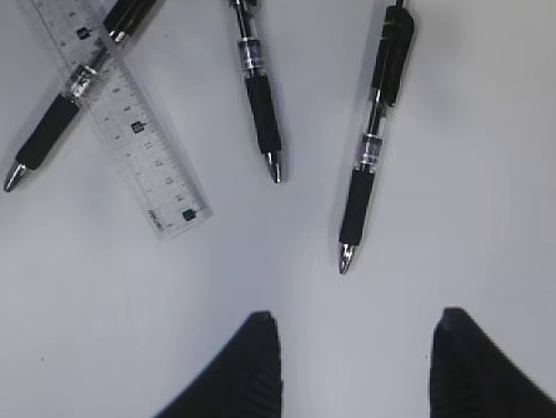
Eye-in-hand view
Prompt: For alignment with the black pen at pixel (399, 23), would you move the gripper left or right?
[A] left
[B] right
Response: B

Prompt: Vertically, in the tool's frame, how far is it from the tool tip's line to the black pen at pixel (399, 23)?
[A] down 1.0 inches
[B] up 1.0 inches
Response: B

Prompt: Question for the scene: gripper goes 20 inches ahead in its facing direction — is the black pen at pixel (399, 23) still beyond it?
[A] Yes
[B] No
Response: B

